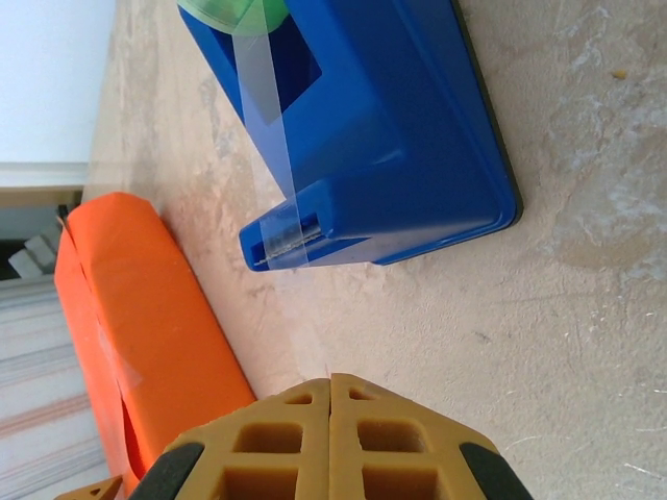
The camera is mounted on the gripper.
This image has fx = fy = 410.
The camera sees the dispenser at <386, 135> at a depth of 100 mm.
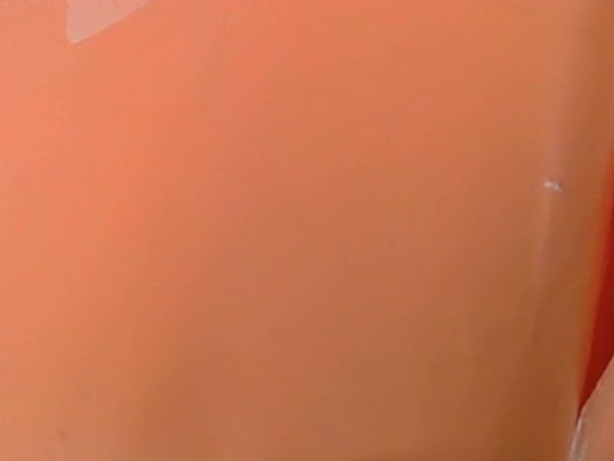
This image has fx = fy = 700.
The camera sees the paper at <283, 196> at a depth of 103 mm.
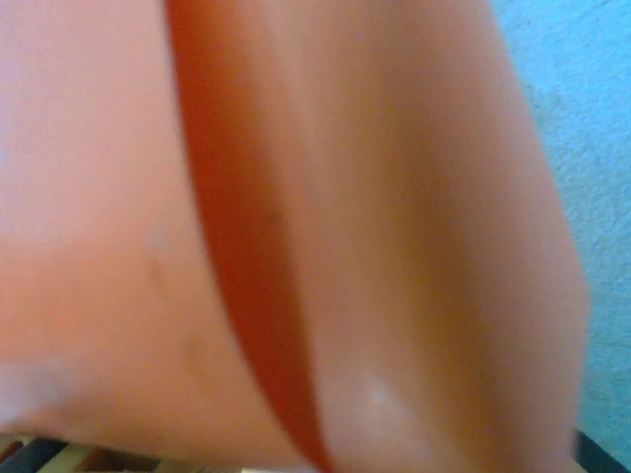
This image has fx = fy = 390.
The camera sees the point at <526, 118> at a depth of 77 mm.
